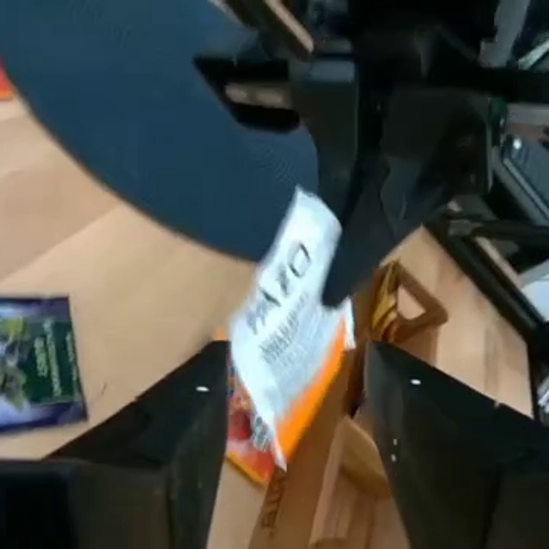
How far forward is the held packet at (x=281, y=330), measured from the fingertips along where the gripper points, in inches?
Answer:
~1.6 inches
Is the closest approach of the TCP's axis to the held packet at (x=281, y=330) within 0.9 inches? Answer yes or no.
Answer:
yes
